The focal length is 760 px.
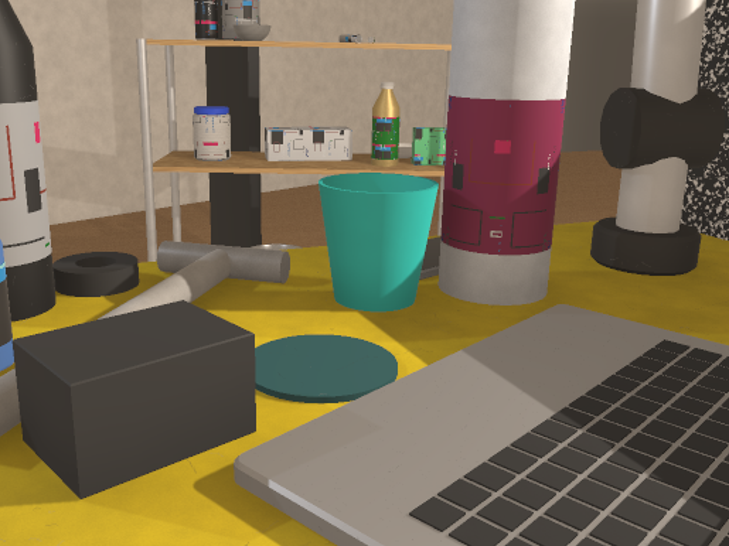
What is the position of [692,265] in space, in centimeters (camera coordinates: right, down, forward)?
(29.2, -0.7, 68.2)

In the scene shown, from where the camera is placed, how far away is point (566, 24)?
0.544 m

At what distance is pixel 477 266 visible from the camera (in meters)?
0.583

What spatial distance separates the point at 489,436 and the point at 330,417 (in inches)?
3.05

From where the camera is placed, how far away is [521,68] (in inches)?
21.13

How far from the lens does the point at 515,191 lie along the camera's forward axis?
22.12 inches

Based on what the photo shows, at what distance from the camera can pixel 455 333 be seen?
1.729 feet

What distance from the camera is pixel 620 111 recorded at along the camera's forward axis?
67.1 cm

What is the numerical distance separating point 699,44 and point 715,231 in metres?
0.246

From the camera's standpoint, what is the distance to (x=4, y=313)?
443 millimetres

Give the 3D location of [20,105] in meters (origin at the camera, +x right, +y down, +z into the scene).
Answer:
(-0.230, -0.112, 0.497)

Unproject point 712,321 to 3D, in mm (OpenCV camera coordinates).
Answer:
(255, 36, 564)

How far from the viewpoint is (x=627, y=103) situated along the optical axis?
2.163ft

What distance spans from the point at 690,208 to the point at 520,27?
1.378 ft

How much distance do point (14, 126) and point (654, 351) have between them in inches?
17.17

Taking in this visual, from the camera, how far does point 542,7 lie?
20.74 inches

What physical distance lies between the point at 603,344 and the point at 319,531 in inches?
9.96
